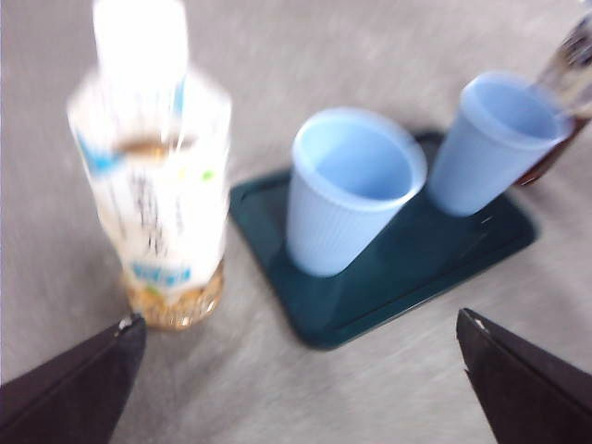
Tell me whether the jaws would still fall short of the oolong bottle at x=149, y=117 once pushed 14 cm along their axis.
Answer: No.
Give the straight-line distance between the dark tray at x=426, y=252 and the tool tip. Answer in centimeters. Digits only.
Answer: 28.2
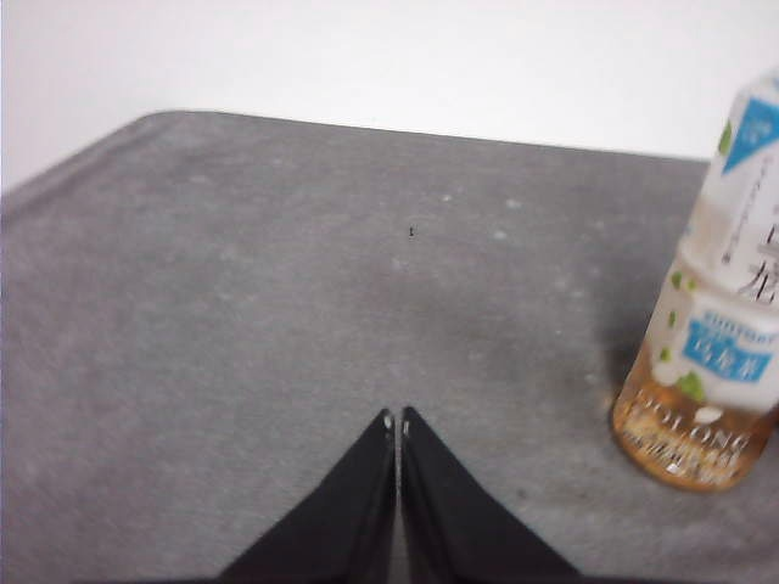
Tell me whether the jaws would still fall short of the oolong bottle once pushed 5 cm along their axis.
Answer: Yes.
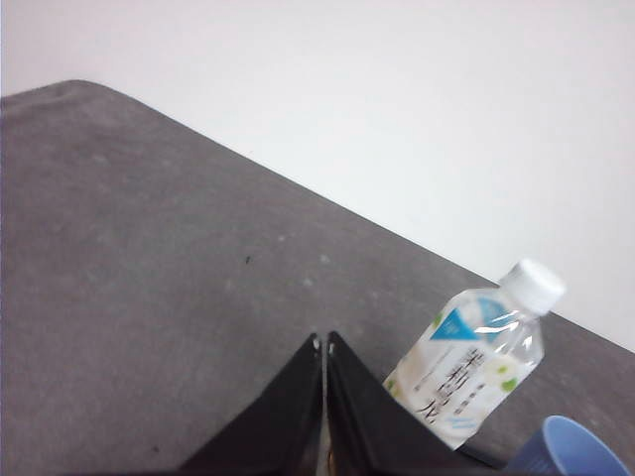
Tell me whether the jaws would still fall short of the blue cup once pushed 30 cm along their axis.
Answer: No.
